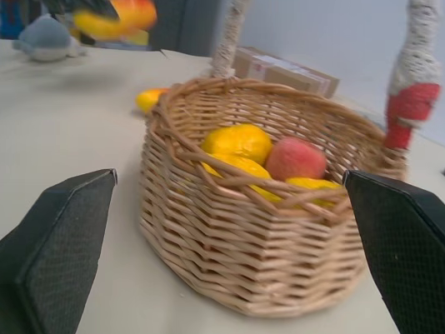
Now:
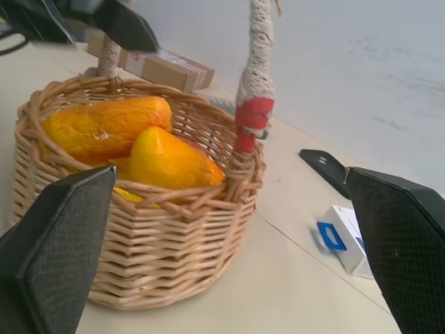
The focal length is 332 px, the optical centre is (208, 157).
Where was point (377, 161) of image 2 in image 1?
out of view
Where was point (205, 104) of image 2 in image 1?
[323, 102]
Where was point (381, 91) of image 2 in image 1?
out of view
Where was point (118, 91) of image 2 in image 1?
[232, 91]
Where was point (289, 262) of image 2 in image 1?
hidden
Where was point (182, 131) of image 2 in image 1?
[294, 131]
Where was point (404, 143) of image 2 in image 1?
out of view
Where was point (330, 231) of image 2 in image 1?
out of view
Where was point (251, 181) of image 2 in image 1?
hidden
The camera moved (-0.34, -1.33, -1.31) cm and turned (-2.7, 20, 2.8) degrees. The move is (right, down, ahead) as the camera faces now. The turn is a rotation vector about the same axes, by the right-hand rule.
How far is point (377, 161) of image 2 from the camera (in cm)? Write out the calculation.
In image 1: out of view, so can't triangulate
Depth ≈ 72.8 cm
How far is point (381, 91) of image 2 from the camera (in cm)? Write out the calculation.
In image 1: out of view, so can't triangulate
Depth ≈ 71.0 cm
